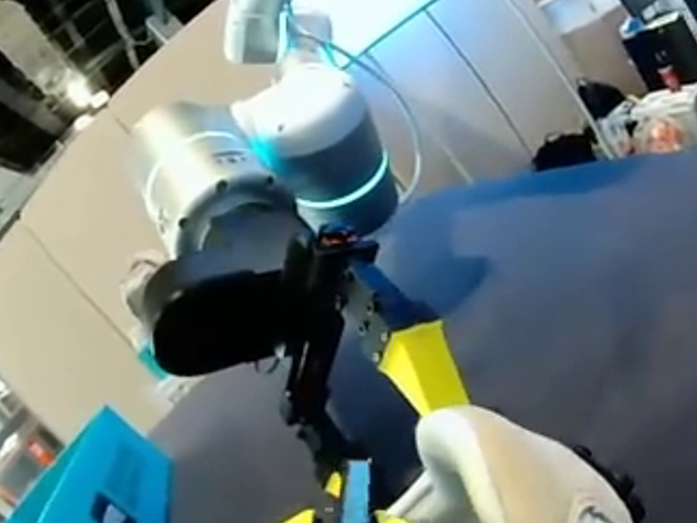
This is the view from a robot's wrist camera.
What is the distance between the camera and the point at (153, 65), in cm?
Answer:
191.8
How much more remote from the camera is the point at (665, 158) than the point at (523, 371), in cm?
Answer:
8.0
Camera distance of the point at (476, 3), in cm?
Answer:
225.8
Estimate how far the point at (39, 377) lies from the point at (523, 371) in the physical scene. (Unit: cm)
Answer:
271.3
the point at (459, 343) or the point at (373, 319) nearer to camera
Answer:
point at (373, 319)
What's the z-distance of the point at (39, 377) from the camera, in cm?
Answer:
213.3
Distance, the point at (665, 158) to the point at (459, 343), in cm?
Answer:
28.0
